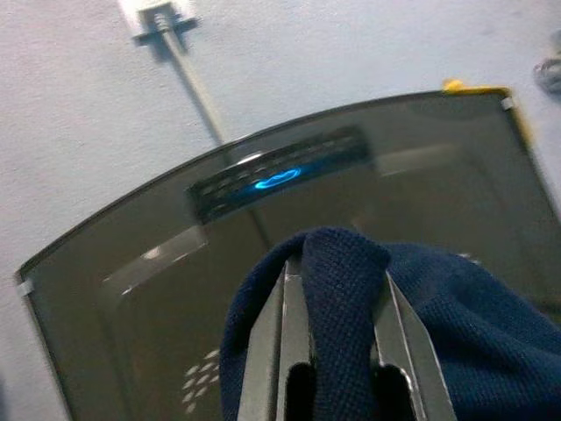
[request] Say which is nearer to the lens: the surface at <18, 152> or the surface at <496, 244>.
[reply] the surface at <496, 244>
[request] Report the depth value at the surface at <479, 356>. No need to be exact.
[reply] 8 centimetres
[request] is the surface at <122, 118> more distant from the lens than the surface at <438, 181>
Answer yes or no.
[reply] yes
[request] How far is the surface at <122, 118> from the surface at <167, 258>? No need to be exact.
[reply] 27 centimetres
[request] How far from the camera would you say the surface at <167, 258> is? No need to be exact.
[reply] 28 centimetres
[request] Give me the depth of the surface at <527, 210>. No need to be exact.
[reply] 31 centimetres
